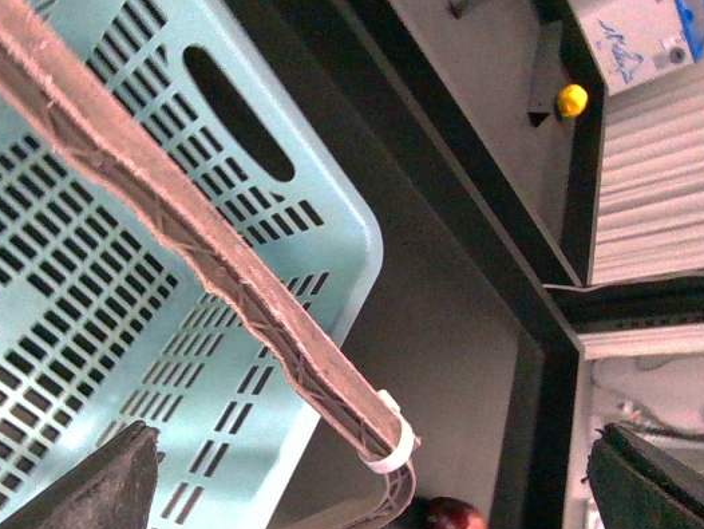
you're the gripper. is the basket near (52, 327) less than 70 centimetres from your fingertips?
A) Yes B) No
A)
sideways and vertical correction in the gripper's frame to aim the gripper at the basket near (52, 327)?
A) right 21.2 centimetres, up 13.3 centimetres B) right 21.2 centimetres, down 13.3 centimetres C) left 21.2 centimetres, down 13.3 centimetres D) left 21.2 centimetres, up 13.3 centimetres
C)
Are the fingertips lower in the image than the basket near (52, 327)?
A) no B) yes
B)
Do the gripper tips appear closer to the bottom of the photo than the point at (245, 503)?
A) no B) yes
A)
